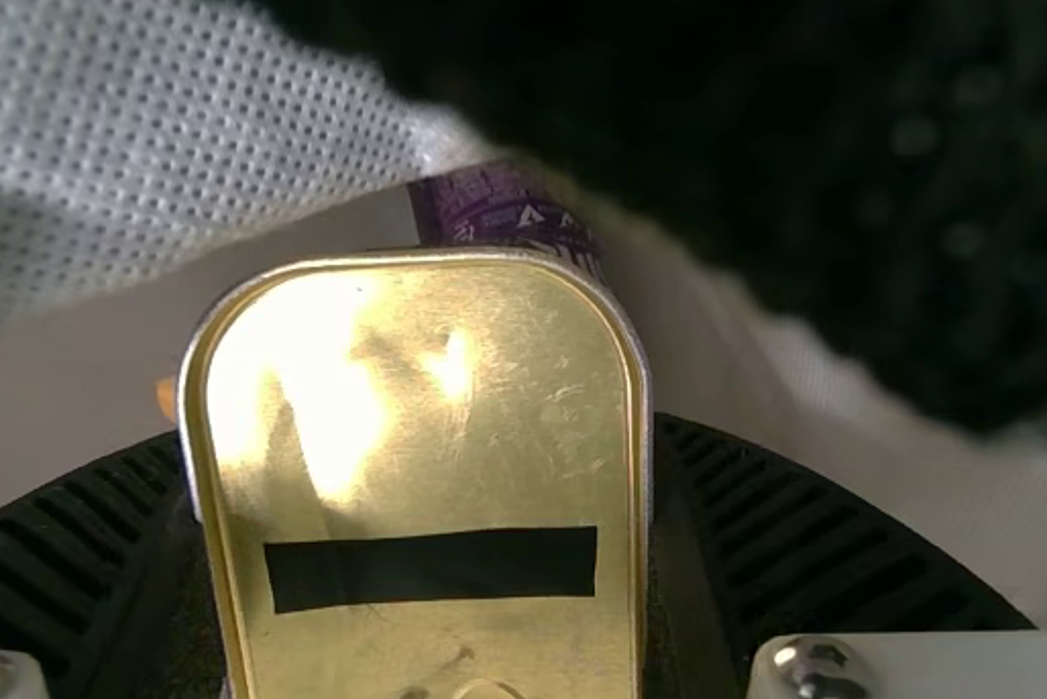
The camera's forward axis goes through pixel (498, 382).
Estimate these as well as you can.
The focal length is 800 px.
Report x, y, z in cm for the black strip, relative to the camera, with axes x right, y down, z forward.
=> (-0.2, 2.2, 9.7)
